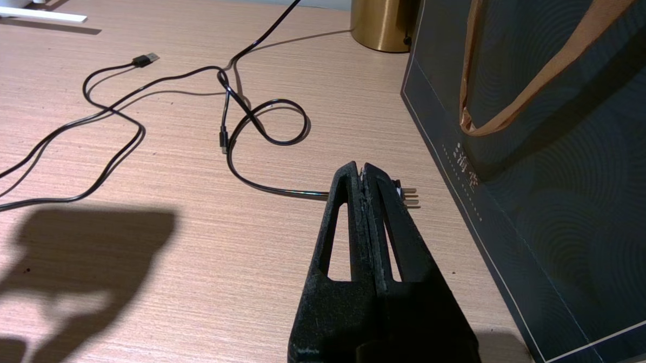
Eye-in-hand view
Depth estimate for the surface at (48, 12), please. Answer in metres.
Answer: 0.539 m.
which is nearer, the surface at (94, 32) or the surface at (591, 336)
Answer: That would be the surface at (591, 336).
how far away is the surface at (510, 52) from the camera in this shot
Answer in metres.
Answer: It's roughly 0.233 m from the lens.
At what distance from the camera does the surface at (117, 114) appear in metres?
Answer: Close to 0.420 m.
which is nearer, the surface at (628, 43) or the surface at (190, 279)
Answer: The surface at (628, 43) is closer to the camera.
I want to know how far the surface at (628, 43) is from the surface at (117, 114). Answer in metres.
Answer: 0.468 m
